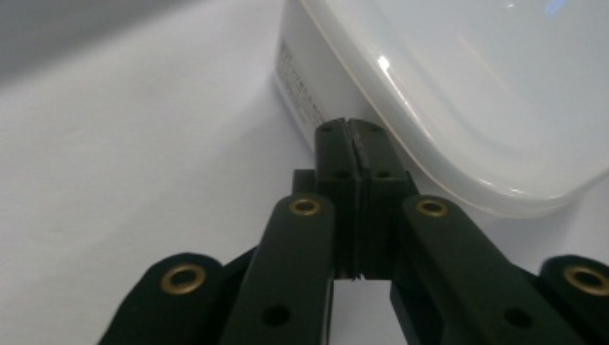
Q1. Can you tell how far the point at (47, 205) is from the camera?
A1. 12.0 cm from the camera.

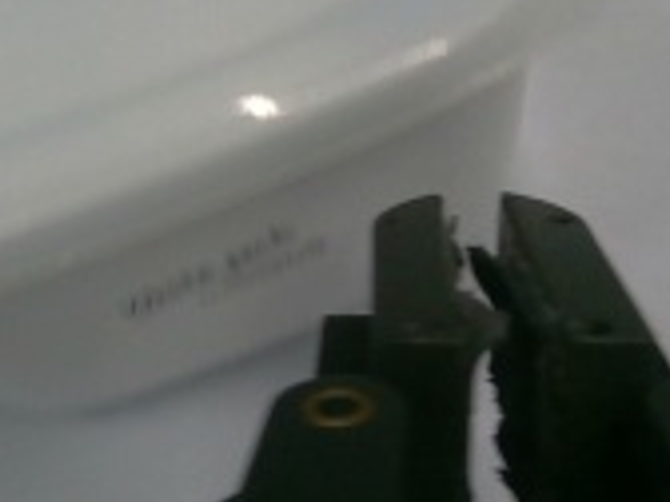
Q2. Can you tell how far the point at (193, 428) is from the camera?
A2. 15.1 cm from the camera.

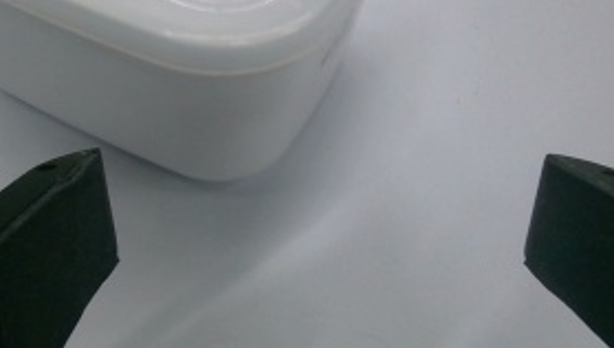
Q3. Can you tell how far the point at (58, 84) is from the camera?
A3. 14.0 cm from the camera.

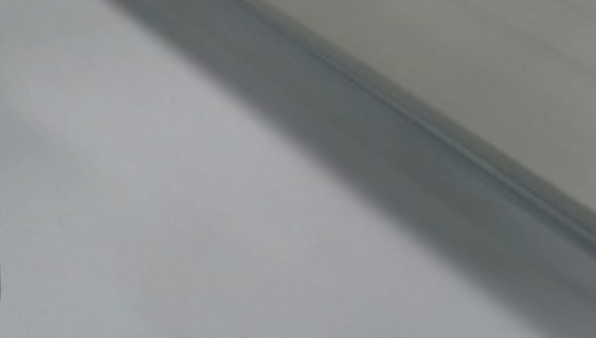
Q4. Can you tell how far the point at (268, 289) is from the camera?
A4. 22.7 cm from the camera.

